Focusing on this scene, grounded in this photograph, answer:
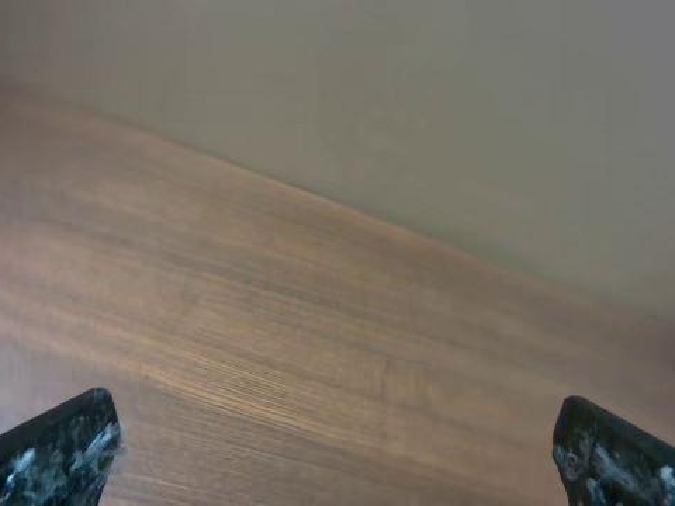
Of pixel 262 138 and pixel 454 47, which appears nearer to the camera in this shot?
pixel 454 47

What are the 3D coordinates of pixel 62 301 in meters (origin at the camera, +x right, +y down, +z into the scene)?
(-0.193, 0.034, 0.321)

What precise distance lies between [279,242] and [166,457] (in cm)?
27.0

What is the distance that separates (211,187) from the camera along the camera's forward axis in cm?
54.1

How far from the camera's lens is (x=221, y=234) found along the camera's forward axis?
46.4 centimetres

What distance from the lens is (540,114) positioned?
1.862ft

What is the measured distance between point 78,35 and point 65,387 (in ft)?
1.560

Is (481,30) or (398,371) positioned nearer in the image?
(398,371)

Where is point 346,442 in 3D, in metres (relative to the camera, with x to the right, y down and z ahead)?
(0.006, 0.127, 0.305)

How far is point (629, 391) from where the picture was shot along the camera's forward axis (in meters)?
0.488

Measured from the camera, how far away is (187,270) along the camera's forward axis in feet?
1.304

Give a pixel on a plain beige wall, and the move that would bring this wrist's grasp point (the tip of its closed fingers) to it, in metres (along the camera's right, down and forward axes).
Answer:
[483,114], offset (0.184, -0.209, 0.478)

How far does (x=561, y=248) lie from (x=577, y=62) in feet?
0.828

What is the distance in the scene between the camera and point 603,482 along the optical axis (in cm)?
7.9

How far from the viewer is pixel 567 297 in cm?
64.0

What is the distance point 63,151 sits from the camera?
1.614 feet

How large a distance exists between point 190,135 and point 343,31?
240 millimetres
